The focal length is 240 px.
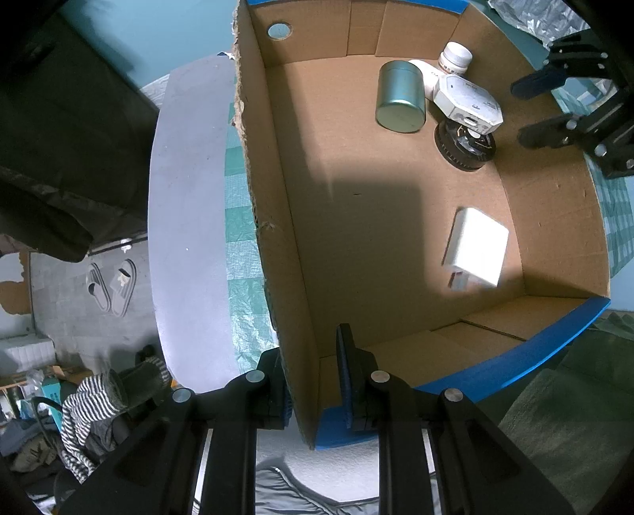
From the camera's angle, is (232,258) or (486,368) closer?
(486,368)

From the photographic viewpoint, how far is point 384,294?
7.14 inches

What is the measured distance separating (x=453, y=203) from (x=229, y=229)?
0.19m

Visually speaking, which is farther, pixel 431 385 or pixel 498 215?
pixel 498 215

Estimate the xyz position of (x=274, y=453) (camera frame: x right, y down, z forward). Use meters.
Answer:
(-0.094, 0.445, 0.452)

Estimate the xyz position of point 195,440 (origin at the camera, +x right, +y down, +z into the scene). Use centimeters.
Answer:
(-3.7, 5.5, 5.5)

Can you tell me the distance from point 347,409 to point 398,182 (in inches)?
6.88

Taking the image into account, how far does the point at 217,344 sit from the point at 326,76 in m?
0.28

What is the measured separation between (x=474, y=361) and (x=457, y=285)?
0.313 ft

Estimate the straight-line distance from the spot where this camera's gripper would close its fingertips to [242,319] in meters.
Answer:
0.08

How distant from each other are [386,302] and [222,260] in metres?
0.13

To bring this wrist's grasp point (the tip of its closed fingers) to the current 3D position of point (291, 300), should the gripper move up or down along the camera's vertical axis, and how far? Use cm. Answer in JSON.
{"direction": "up", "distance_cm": 2.0}

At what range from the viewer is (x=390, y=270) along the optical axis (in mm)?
182

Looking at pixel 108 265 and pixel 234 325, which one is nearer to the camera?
pixel 234 325

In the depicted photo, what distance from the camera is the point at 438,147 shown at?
184 millimetres

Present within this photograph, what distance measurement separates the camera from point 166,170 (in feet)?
0.63

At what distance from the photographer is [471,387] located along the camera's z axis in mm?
79

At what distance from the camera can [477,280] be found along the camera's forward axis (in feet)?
0.53

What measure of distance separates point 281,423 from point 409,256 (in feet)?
0.51

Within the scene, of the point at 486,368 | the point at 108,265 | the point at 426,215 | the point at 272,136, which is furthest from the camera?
the point at 108,265

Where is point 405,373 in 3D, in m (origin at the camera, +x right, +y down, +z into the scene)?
(0.047, 0.056, 0.112)

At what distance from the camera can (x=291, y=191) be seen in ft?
0.61

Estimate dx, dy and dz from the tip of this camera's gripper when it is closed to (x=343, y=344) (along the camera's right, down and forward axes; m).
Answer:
(0.013, -0.001, -0.029)

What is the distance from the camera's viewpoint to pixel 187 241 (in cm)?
18.7

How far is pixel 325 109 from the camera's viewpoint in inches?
7.47

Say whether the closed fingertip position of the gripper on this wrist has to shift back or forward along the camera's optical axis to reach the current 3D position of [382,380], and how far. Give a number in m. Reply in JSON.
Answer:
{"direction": "back", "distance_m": 0.055}

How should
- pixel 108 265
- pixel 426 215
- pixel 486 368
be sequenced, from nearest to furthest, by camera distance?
pixel 486 368 < pixel 426 215 < pixel 108 265
